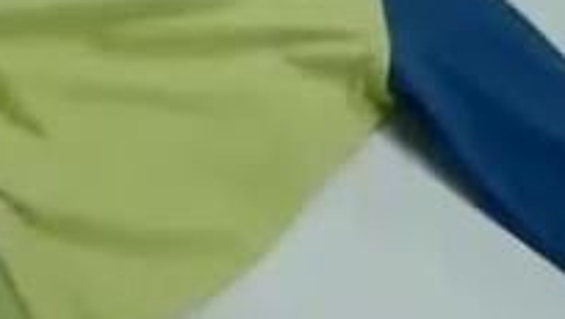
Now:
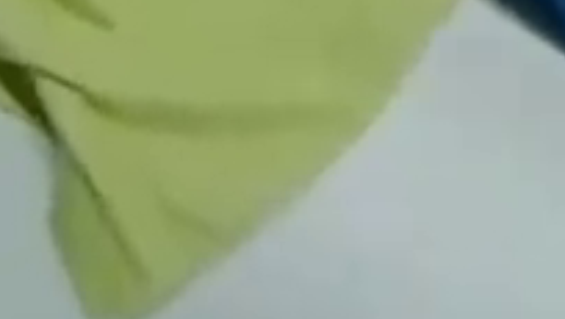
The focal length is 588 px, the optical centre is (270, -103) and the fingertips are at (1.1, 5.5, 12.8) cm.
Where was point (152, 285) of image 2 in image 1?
out of view
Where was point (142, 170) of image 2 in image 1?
[58, 276]
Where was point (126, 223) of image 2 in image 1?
out of view
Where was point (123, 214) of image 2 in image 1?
[39, 314]
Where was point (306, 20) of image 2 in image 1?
[220, 152]
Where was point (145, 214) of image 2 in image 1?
[59, 315]
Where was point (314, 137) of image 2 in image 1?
[212, 264]
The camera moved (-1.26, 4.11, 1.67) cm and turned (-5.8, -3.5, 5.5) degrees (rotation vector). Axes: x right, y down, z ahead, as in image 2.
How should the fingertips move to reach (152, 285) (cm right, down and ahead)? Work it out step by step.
Same point in image 1: out of view, so can't triangulate
Depth ≈ 17.0 cm
Right of the camera ≈ -4.1 cm
Down from the camera ≈ 13.5 cm
From the fingertips = (right, down, depth) - fingertips = (-4.1, 13.5, 17.0) - (1.1, 5.5, 12.8) = (-5.2, 8.0, 4.2) cm
Would the fingertips close on that exact spot? no
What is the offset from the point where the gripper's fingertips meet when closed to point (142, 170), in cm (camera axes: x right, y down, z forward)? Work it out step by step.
Same point in image 1: (58, 276)
Lens distortion: too large to triangulate
Depth ≈ 20.1 cm
Right of the camera ≈ -4.8 cm
Down from the camera ≈ 10.3 cm
From the fingertips = (right, down, depth) - fingertips = (-4.8, 10.3, 20.1) - (1.1, 5.5, 12.8) = (-5.9, 4.8, 7.3) cm
Would the fingertips close on that exact spot? no
